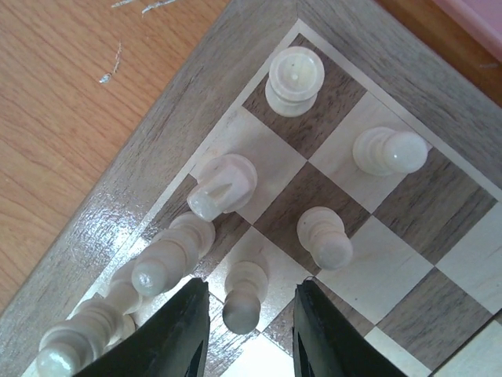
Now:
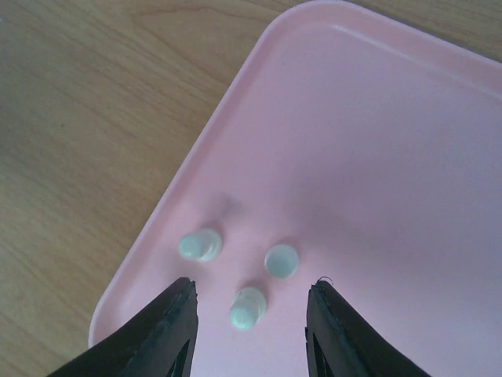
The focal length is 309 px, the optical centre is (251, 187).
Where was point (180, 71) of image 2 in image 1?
out of view
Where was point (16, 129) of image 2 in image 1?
out of view
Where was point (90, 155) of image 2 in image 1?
out of view
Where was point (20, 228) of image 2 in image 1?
out of view
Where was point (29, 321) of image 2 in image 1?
out of view
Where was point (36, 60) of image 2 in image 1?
out of view
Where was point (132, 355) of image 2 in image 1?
on the gripper
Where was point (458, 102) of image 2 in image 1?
out of view
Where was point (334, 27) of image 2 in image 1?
out of view
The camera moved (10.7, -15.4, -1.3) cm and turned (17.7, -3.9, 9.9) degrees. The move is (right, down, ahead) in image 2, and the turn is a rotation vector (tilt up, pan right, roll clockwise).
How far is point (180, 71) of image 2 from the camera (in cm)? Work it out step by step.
Same point in image 1: out of view, so can't triangulate
Depth ≈ 17.3 cm
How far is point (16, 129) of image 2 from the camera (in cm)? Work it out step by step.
Same point in image 1: out of view, so can't triangulate
Depth ≈ 18.3 cm
